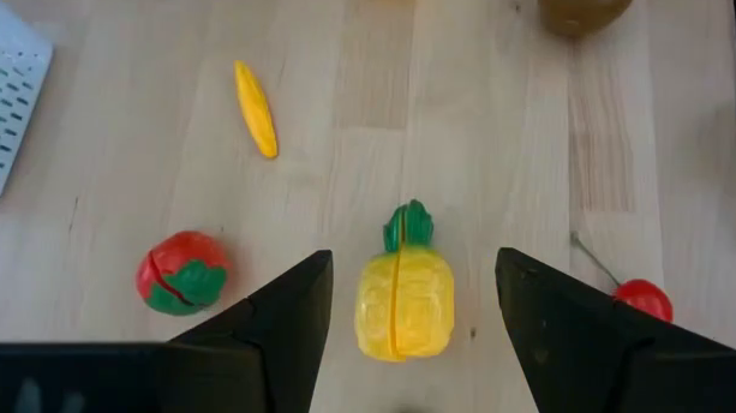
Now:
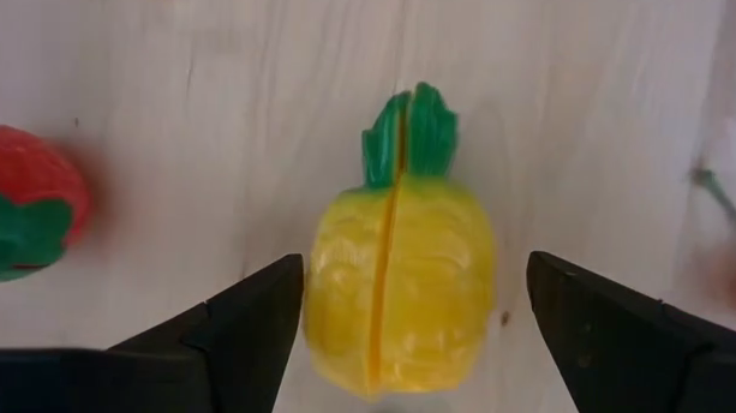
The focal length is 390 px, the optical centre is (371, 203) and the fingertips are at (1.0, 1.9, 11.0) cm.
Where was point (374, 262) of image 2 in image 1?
[391, 285]
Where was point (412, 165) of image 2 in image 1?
[408, 239]
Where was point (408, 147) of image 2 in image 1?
[406, 230]
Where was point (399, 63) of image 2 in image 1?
[400, 191]
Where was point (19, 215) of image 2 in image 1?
[208, 273]
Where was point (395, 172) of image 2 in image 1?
[400, 243]
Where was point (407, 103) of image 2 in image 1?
[405, 210]
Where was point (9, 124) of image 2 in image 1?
[197, 229]
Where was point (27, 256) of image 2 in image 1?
[206, 295]
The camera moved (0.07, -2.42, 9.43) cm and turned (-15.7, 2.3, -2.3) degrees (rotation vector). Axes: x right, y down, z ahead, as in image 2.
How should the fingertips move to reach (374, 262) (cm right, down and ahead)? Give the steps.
Match in image 1: (391, 285)
Lens distortion: small
Without the rotation = (391, 285) rotated by (15.7, -2.3, 2.3) degrees = (374, 177)
Disparity in y = 177 - 262 = -85 px
Pixels from centre = 177 - 203 = -26 px
Depth = (focal length * move down - pixels from centre * move ahead) / disparity = (390 * (-2.42) - (-26) * 9.43) / (-85) = (-943.8 - (-245.18)) / (-85) = -698.62 / (-85) = 8.2 cm
Right of the camera = (x - centre x) * depth / focal length = (374 - 371) * 8.2 / 390 = 0.1 cm
Down from the camera = (y - centre y) * depth / focal length = (262 - 203) * 8.2 / 390 = 1.2 cm
Offset = (right, down, depth) - fingertips = (0.1, 1.2, 8.2) - (1.0, 1.9, 11.0) = (-0.9, -0.7, -2.8) cm
Is that point where the fingertips would close? maybe
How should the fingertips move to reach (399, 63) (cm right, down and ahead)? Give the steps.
Match in image 1: (400, 191)
Lens distortion: small
Without the rotation = (400, 191) rotated by (15.7, -2.3, 2.3) degrees = (388, 81)
Disparity in y = 81 - 63 = 18 px
Pixels from centre = 81 - 203 = -122 px
Depth = (focal length * move down - pixels from centre * move ahead) / disparity = (390 * (-2.42) - (-122) * 9.43) / 18 = (-943.8 - (-1150.46)) / 18 = 206.66 / 18 = 11.5 cm
Right of the camera = (x - centre x) * depth / focal length = (399 - 371) * 11.5 / 390 = 0.8 cm
Down from the camera = (y - centre y) * depth / focal length = (63 - 203) * 11.5 / 390 = -4.1 cm
Offset = (right, down, depth) - fingertips = (0.8, -4.1, 11.5) - (1.0, 1.9, 11.0) = (-0.2, -6.0, 0.5) cm
Is that point where the fingertips would close? no
